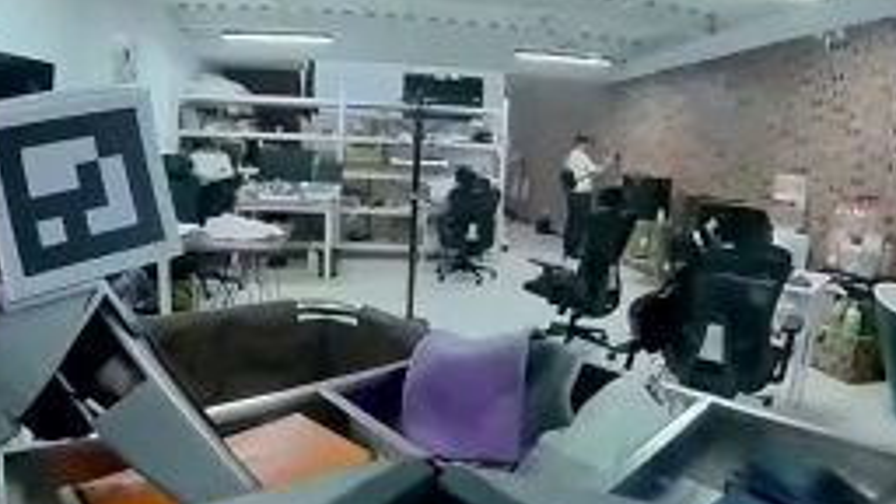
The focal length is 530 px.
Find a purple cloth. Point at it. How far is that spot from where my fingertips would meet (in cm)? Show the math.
Where the fingertips would meet: at (413, 455), depth ≈ 10.7 cm
Purple cloth: at (463, 383), depth ≈ 39.1 cm
Forward = object depth − fingertip depth = 39.1 − 10.7 = 28.4 cm
Right of the fingertips ≈ 2.1 cm
Down from the fingertips ≈ 8.2 cm
Total distance = √(forward² + right² + down²) = √(28.4² + 2.1² + 8.2²) = 29.6 cm
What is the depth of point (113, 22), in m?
3.819
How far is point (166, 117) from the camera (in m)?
4.431
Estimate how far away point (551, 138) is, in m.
5.252
